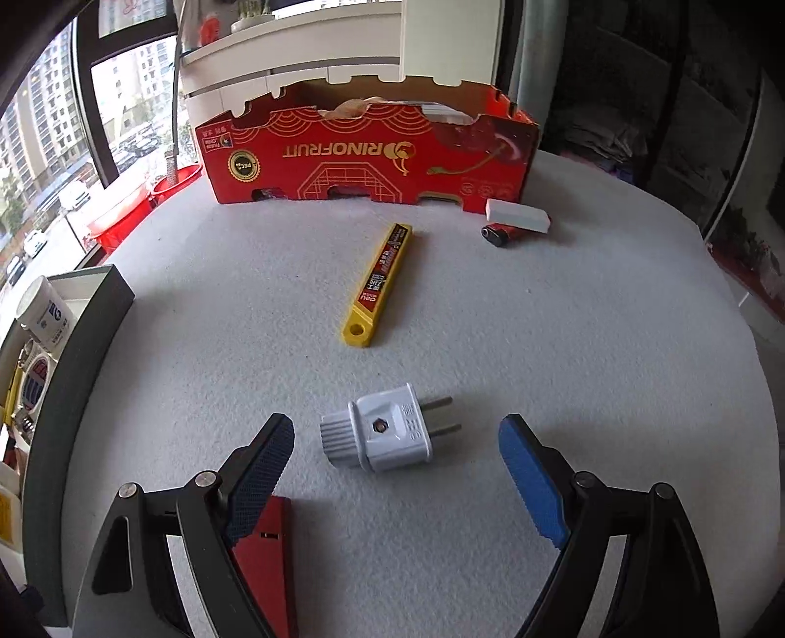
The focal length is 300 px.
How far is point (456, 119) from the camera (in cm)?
19.1
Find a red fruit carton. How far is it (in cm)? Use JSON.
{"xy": [391, 153], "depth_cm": 20.0}
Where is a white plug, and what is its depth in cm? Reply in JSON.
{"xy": [382, 433], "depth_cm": 11.2}
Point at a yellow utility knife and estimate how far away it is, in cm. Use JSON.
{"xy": [366, 308], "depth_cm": 15.7}
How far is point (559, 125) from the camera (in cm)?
66.3
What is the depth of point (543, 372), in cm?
14.7
